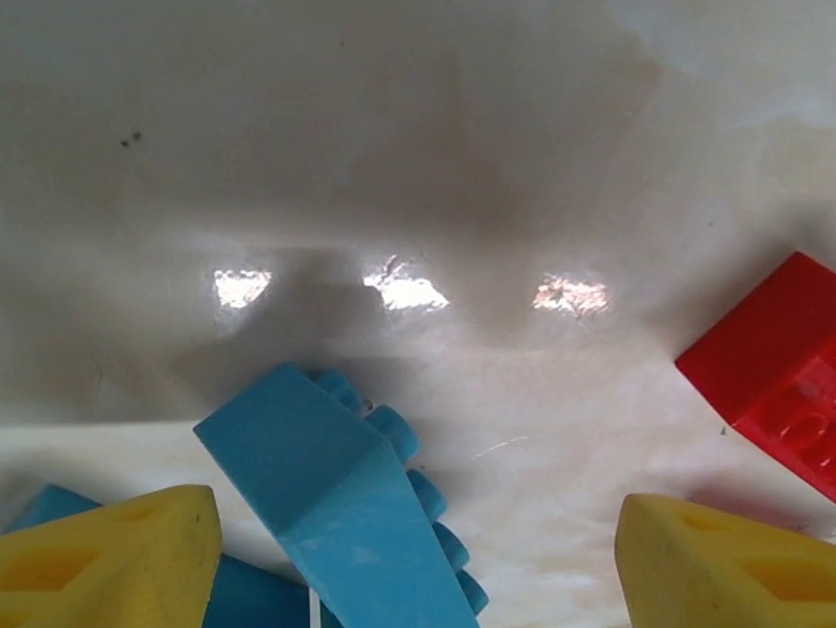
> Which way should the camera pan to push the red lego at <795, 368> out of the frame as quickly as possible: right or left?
left
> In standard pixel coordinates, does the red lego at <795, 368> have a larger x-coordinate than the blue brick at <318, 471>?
yes
